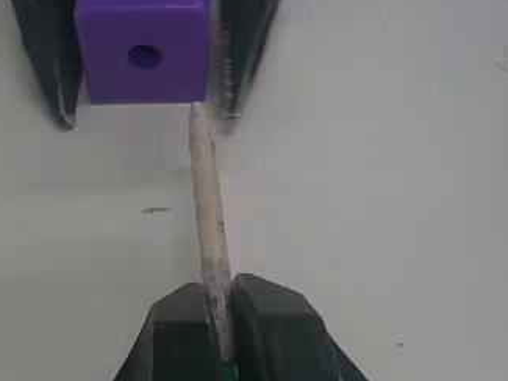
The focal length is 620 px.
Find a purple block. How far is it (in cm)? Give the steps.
Location: (143, 35)
Edges: (75, 14), (210, 14)
Apparent size = 210 − 75 = 135 px
Physical size ≈ 2.7 cm
Distance = focal length × physical size / apparent size = 620 × 2.7 / 135 = 12.4 cm
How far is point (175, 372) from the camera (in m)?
0.069
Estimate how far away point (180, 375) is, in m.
0.069
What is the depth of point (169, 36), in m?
0.128
